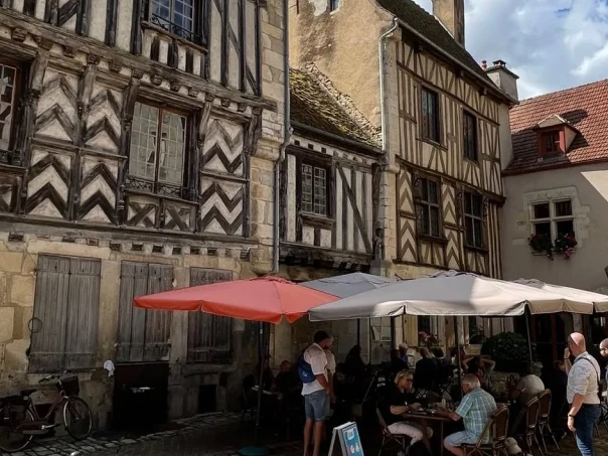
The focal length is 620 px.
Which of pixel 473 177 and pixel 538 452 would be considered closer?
pixel 538 452

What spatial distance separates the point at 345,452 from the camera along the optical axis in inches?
155

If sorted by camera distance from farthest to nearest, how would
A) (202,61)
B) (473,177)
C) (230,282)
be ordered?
1. (473,177)
2. (202,61)
3. (230,282)

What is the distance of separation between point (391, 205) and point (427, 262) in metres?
1.74

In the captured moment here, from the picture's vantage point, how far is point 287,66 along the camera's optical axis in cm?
1077

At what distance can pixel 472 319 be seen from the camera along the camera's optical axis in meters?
15.4

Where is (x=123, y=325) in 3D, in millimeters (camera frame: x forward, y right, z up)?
(8132, -2356, -1273)

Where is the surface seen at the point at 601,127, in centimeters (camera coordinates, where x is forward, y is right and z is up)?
(1700, 816, 276)

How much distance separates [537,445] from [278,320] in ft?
9.80

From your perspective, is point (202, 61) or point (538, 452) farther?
point (202, 61)

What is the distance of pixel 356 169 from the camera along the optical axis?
40.8 feet

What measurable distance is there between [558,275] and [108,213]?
12.2 metres

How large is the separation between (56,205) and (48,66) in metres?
1.73

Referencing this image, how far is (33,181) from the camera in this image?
7462 millimetres

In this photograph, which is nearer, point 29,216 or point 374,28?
point 29,216

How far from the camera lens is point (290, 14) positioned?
16.7 meters

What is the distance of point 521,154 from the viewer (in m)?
17.7

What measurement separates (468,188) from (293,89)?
5335mm

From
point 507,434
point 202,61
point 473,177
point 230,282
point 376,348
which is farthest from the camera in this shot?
point 473,177

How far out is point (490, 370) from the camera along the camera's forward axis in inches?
332

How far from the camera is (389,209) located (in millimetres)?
12877

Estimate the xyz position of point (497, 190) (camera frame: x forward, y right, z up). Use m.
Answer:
(17.00, 5.31, 1.02)

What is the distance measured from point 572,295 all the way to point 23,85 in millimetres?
6815
